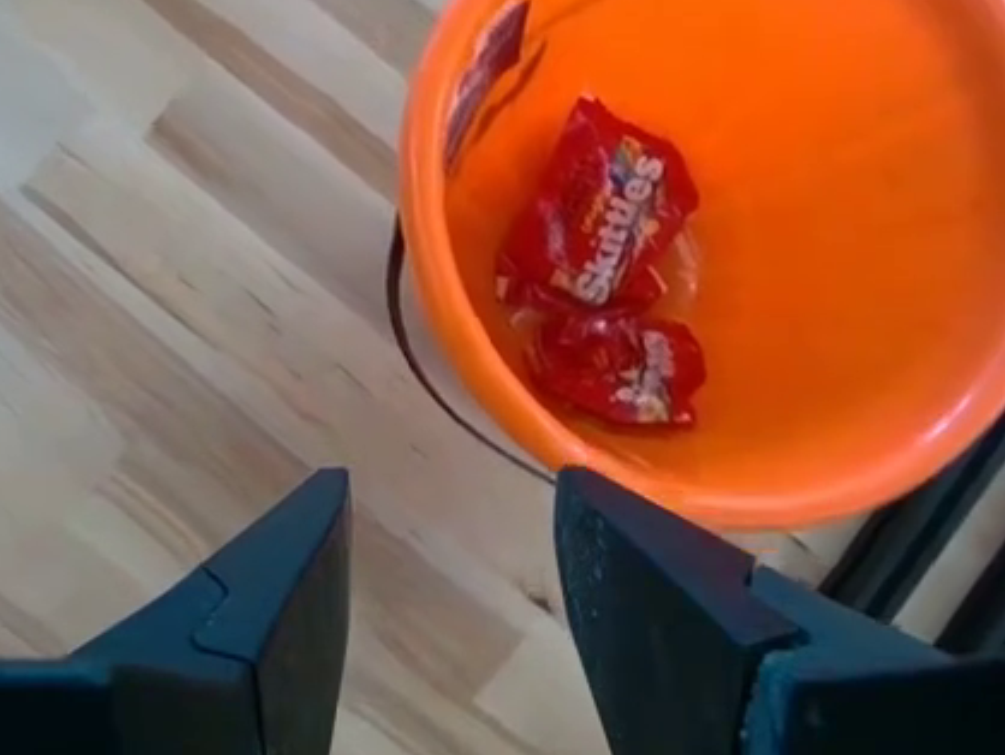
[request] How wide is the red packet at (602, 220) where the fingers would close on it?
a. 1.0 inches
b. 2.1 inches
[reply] b. 2.1 inches
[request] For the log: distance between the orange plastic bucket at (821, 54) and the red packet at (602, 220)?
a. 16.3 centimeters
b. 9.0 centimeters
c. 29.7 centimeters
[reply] b. 9.0 centimeters
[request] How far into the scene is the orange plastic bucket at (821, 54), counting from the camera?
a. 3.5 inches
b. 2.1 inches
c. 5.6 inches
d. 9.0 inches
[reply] d. 9.0 inches
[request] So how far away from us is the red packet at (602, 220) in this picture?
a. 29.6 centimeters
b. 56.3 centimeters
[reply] a. 29.6 centimeters
